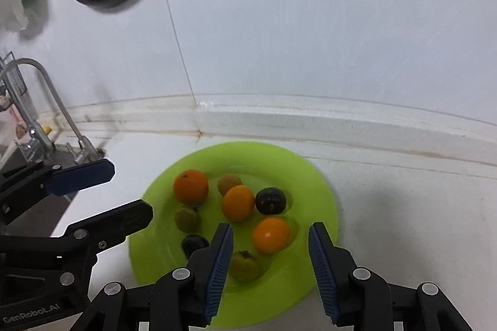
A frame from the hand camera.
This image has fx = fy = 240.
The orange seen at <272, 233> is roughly 3.5 cm across.
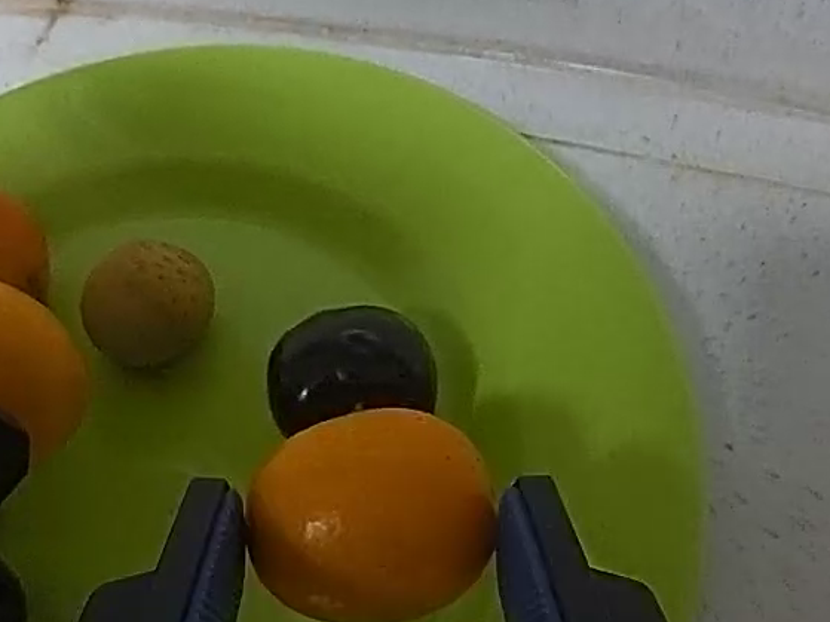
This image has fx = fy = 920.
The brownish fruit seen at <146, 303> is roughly 2.8 cm across.
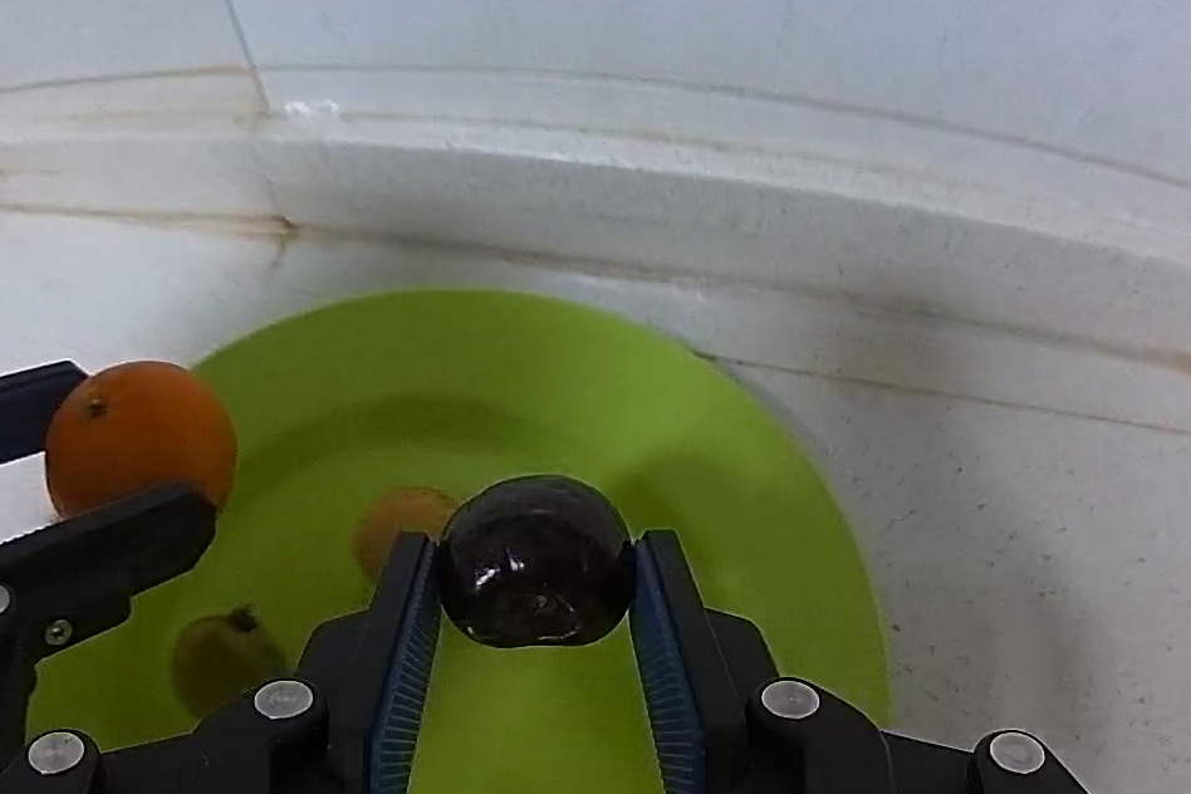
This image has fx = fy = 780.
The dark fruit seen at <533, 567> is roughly 3.0 cm across.
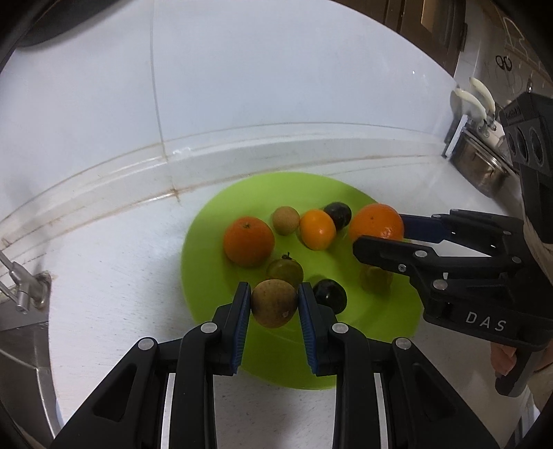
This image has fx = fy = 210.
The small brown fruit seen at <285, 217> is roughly 2.4 cm across.
